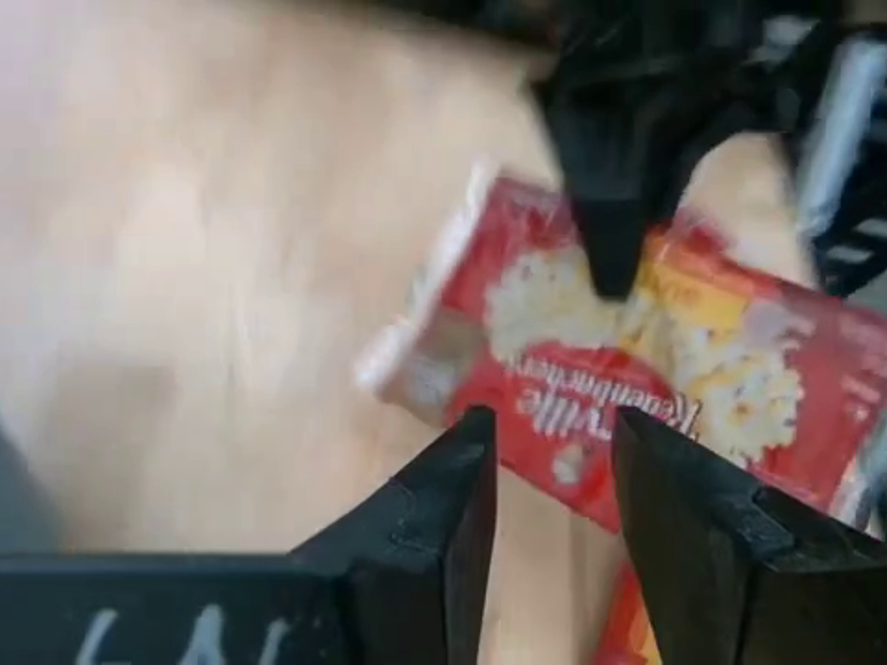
(1) On which side, left or right, of the fingers is the held bag near (686, 370)?
Solution: Right.
(2) Along the gripper's forward direction, how far do the fingertips have left to the held bag near (686, 370) in centimeters?
Solution: Around 8.6 cm.
